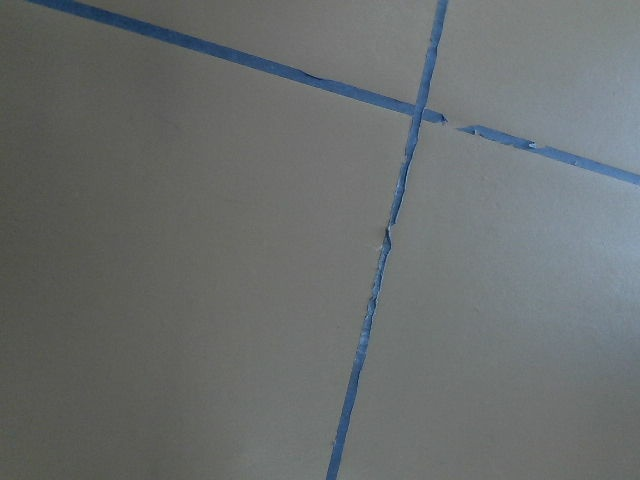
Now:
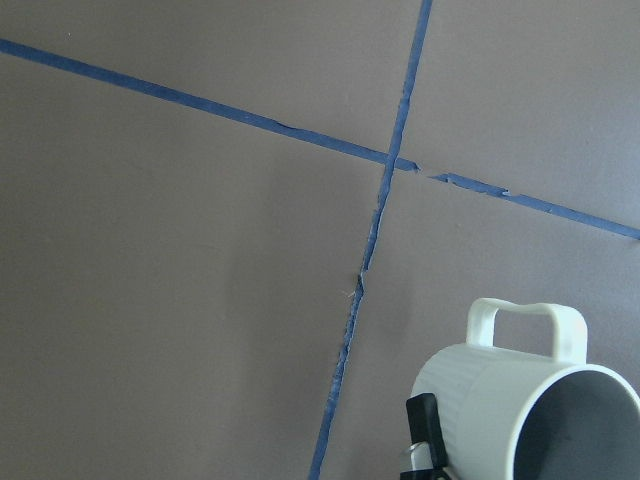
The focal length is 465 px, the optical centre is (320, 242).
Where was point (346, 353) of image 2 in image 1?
[374, 306]
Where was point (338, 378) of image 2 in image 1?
[366, 331]
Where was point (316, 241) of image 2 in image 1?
[344, 195]
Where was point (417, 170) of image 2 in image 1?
[444, 122]
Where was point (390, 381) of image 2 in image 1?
[417, 334]
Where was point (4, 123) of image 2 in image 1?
[26, 74]
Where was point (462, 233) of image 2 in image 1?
[488, 186]
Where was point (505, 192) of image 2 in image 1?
[531, 144]
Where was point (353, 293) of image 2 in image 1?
[380, 247]
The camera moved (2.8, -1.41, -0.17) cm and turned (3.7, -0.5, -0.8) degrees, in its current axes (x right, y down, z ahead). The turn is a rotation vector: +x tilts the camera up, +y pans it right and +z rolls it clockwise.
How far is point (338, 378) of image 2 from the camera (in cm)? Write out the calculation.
Same point in image 1: (366, 331)
Lens distortion: small
Without the rotation = (366, 331) rotated by (-3.7, 0.5, 0.8) degrees = (369, 363)
Shift in x = 369 - 338 = 31 px
Pixels from centre = 369 - 320 = 49 px
Depth = (focal length * move right - pixels from centre * move ahead) / shift = (465 * 2.8 - 49 * (-0.17)) / 31 = (1302 - (-8.33)) / 31 = 1310.33 / 31 = 42.3 cm
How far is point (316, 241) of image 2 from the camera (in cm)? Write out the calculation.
Same point in image 1: (344, 195)
Lens distortion: small
Without the rotation = (344, 195) rotated by (-3.7, 0.5, 0.8) degrees = (348, 226)
Shift in x = 348 - 316 = 32 px
Pixels from centre = 348 - 320 = 28 px
Depth = (focal length * move right - pixels from centre * move ahead) / shift = (465 * 2.8 - 28 * (-0.17)) / 32 = (1302 - (-4.76)) / 32 = 1306.76 / 32 = 40.8 cm
